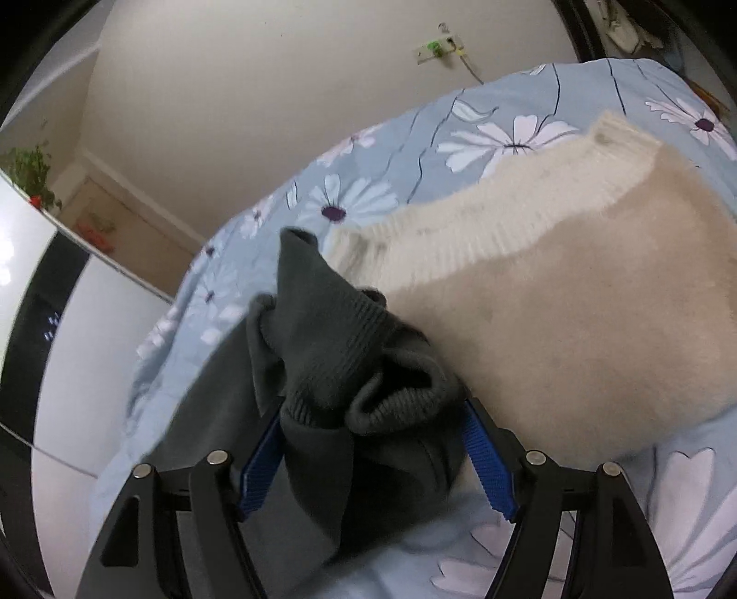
distant one of the spot at pixel column 467, row 385, the spot at pixel column 276, row 444	the spot at pixel column 467, row 385
depth at the spot at pixel column 437, row 196	26.5 centimeters
the spot at pixel column 437, row 196 distance from the spot at pixel column 544, row 335	20.1 centimeters
the spot at pixel column 544, row 335 depth value	11.8 centimeters
viewer distance to the spot at pixel column 554, row 448	10.1 centimeters
the spot at pixel column 554, row 448 → the spot at pixel column 603, row 273 length	8.7 centimeters
the spot at pixel column 201, row 187 observed depth	185.9 centimeters
